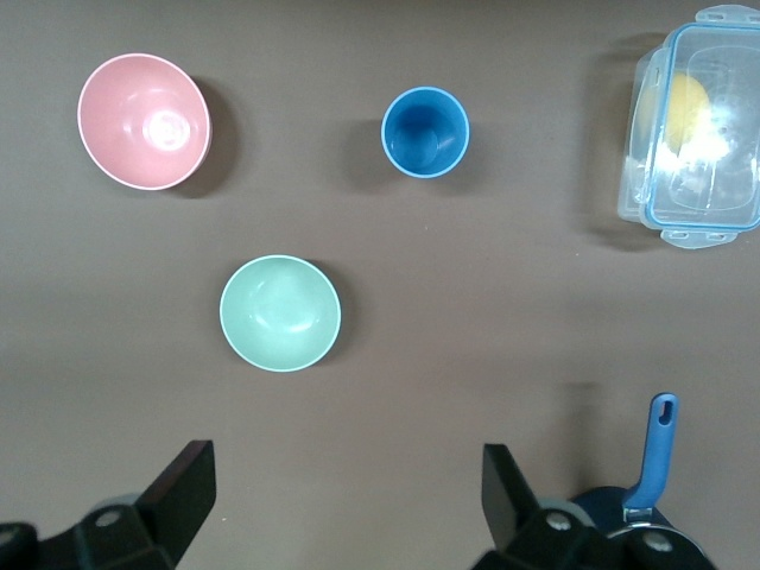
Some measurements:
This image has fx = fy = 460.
> How much left-right adjustment before the fingers are lined up with the green bowl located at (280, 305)? Tell me briefly.
My estimate is 11.1 cm to the left.
> How much left-right adjustment before the fingers are lined up with the cup located at (425, 125)? Tell me briefly.
My estimate is 6.2 cm to the right.
> How far is the cup located at (425, 125) beyond where the jaws currently end, along the gripper axis? Tell me briefly.
Roughly 37.8 cm.
> Compute the distance along the gripper's forward axis from the finger tips to the green bowl. Tell me briefly.
About 40.2 cm along the axis.
> In the wrist camera's image, what's the vertical gap between the cup located at (425, 125) and the gripper's pointing direction? Tell me briefly.
That's 19.9 cm up, gripper frame.
